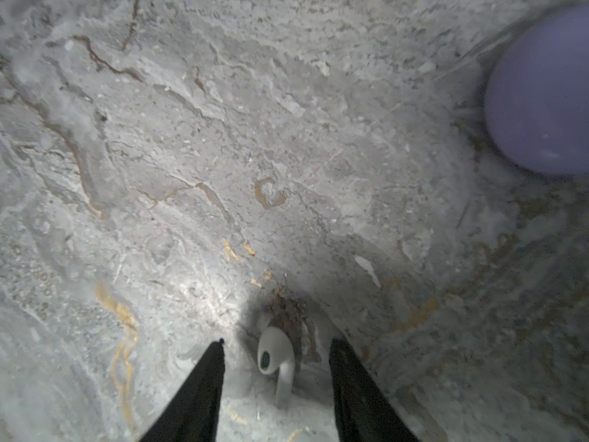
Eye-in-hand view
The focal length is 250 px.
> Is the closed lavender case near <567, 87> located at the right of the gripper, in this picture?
yes
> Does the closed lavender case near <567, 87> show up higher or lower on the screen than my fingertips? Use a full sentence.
In the photo, the closed lavender case near <567, 87> appears higher than the fingertips.
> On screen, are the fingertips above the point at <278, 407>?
Yes.
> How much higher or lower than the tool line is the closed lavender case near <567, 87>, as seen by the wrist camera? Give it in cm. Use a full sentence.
Seen from the wrist camera, the closed lavender case near <567, 87> sits off the gripper axis vertically, at 8.6 cm up.
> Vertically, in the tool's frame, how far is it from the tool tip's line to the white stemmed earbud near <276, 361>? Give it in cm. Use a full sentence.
Aligning the fingers with the white stemmed earbud near <276, 361>, as seen in the wrist camera, takes a vertical move of 0.7 cm down.
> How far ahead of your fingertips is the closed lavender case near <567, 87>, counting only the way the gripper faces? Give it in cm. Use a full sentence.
In the gripper's forward direction, the gap from the tips to the closed lavender case near <567, 87> measures 2.1 cm.
